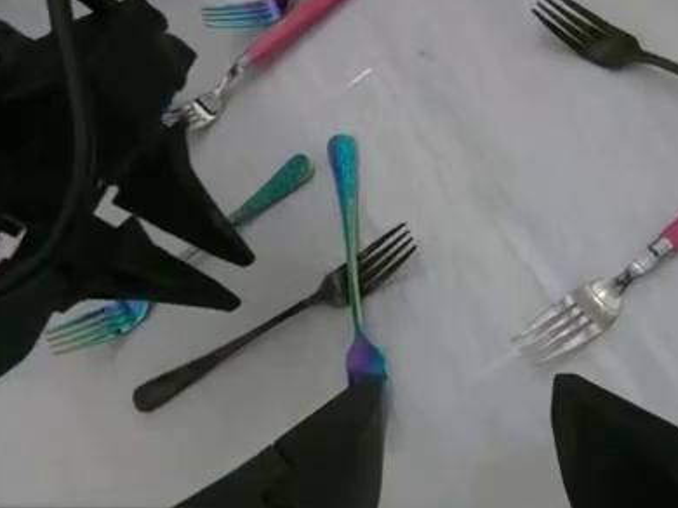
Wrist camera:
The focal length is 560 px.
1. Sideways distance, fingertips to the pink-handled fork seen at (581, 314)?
right 7.9 centimetres
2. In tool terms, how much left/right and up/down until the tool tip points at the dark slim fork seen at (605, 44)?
right 10.4 centimetres and up 8.1 centimetres
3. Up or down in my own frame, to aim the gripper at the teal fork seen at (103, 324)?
down
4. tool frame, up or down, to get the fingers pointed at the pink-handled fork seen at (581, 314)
down
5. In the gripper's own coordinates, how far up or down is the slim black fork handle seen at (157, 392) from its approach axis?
down 12.5 centimetres
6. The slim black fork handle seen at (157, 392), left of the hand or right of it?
left
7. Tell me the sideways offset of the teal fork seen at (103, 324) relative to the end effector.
left 21.9 centimetres
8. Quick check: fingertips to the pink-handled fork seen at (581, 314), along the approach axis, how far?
approximately 18.2 centimetres
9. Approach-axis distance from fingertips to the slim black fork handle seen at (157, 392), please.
approximately 21.7 centimetres
